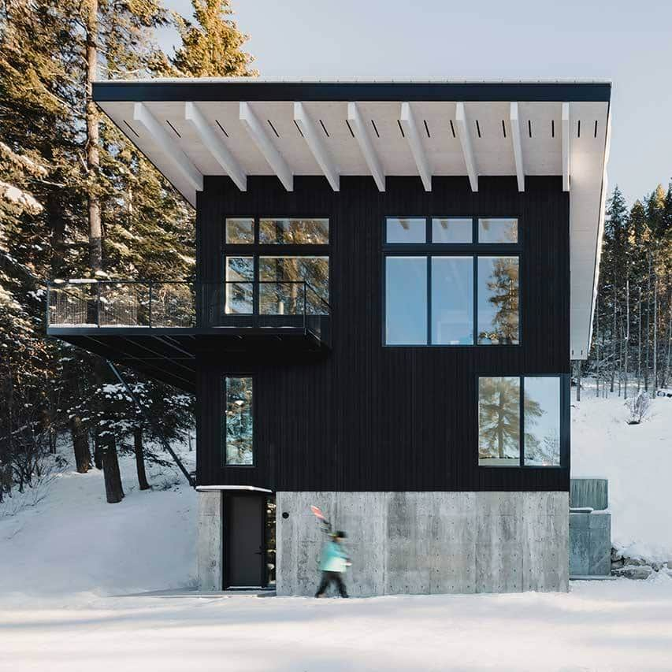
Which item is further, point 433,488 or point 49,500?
point 49,500

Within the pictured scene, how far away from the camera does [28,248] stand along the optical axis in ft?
93.5

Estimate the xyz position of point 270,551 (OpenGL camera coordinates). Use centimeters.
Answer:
(-141, -467, -1855)

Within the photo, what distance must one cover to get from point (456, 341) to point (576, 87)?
5435mm

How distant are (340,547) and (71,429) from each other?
19.9m

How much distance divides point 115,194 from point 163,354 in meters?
11.4

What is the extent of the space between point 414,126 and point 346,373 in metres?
5.12

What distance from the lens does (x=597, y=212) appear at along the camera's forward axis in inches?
773

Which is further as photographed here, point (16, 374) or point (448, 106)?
point (16, 374)

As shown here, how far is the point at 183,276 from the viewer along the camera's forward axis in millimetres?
29516

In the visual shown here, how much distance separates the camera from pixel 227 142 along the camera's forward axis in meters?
17.0

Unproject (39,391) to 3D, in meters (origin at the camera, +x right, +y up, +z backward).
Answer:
(-10.79, -2.01, -31.25)

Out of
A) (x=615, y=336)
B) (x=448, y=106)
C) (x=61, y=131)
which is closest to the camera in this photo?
(x=448, y=106)

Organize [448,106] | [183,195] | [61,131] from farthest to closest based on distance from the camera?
[61,131] > [183,195] > [448,106]

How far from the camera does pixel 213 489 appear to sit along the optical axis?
57.7ft

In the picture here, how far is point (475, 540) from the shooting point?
56.3 feet

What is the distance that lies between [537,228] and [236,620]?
10.2 metres

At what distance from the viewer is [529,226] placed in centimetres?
1766

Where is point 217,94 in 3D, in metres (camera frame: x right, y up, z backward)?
(-2.13, 4.35, -15.44)

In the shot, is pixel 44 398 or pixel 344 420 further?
pixel 44 398

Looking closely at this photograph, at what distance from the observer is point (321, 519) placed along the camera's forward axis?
16.7 m

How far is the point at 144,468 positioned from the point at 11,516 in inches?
207

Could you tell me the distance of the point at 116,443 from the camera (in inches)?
1122
